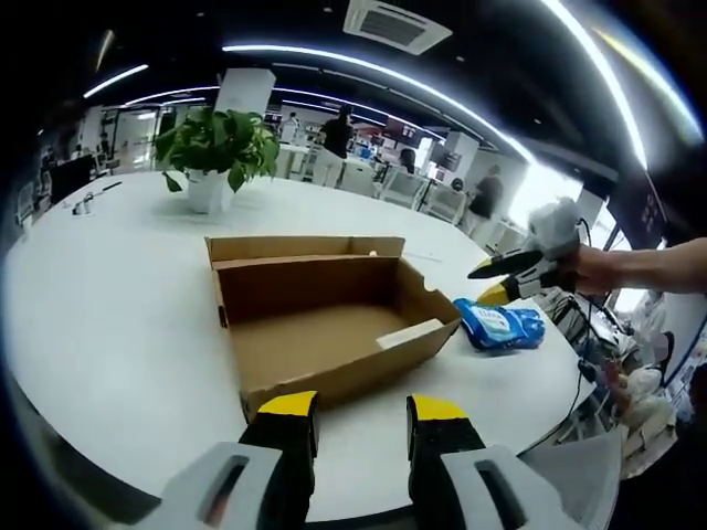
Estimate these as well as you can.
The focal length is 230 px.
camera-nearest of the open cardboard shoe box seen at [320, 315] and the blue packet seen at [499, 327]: The open cardboard shoe box
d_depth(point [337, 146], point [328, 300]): 1951 millimetres
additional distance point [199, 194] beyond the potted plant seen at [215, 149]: 83 millimetres
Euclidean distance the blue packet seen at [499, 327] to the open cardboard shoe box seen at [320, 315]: 346 millimetres
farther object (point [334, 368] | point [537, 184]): Point [537, 184]
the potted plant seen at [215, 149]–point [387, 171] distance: 2503 millimetres
